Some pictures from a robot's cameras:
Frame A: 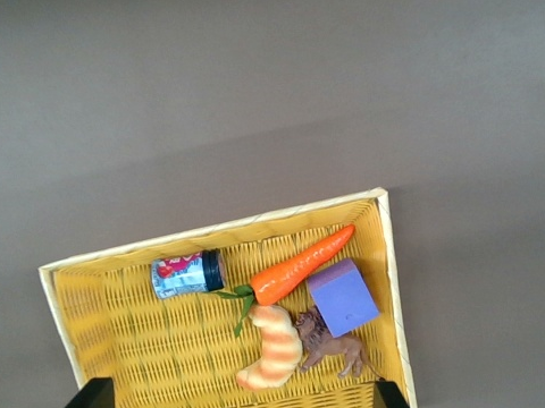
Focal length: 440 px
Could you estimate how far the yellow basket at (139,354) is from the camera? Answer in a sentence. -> Seen from the camera, the yellow basket at (139,354) lies at a depth of 0.554 meters.
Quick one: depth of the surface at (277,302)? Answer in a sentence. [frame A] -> From where the picture was taken, the surface at (277,302) is about 0.541 meters away.
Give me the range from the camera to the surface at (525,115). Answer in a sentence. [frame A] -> The distance from the camera to the surface at (525,115) is 0.516 meters.
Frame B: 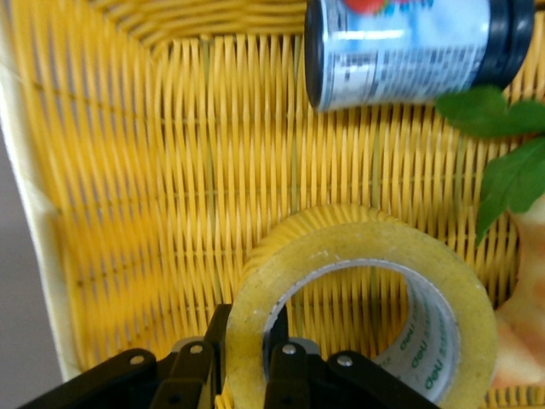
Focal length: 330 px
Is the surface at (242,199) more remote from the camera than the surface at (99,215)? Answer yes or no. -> yes
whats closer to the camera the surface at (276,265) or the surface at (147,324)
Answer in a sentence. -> Weighing the surface at (276,265) against the surface at (147,324) for camera distance, the nearer is the surface at (276,265).
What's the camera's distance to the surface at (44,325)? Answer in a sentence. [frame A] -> The surface at (44,325) is at a depth of 0.554 meters.
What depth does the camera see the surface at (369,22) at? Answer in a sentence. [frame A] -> The distance between the lens and the surface at (369,22) is 0.506 meters.
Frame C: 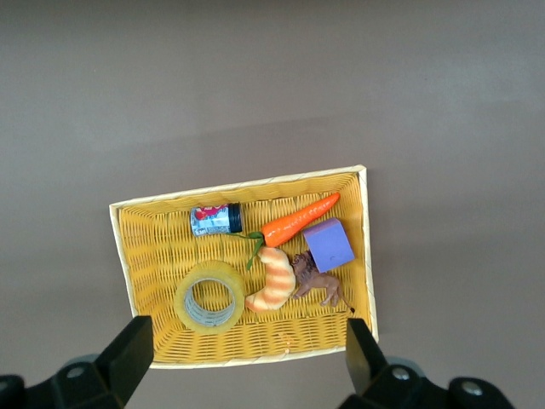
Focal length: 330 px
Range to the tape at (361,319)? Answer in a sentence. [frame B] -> The camera is separated from the tape at (361,319) by 0.189 meters.
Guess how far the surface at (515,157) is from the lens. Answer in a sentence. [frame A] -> The camera sees the surface at (515,157) at a depth of 0.521 meters.
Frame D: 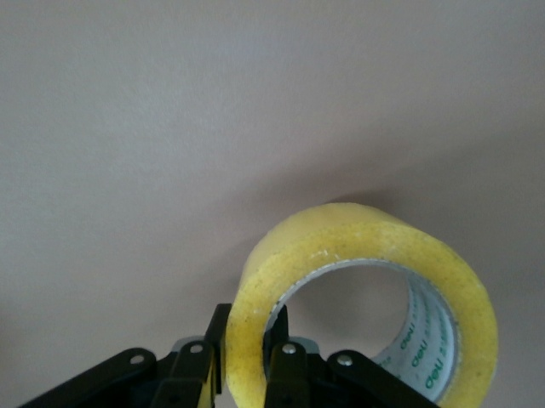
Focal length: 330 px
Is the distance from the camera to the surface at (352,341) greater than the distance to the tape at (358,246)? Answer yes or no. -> yes
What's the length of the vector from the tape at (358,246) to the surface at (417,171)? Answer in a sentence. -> The tape at (358,246) and the surface at (417,171) sit about 0.111 meters from each other.
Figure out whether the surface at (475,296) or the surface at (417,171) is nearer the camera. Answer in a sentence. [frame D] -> Looking at the surface at (417,171) and the surface at (475,296), the camera sits closer to the surface at (475,296).
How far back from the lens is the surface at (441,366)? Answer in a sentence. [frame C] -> The depth at the surface at (441,366) is 0.593 meters.
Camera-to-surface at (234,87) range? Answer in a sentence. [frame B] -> The camera sees the surface at (234,87) at a depth of 0.165 meters.
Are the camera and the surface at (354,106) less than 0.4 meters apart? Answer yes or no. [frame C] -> no
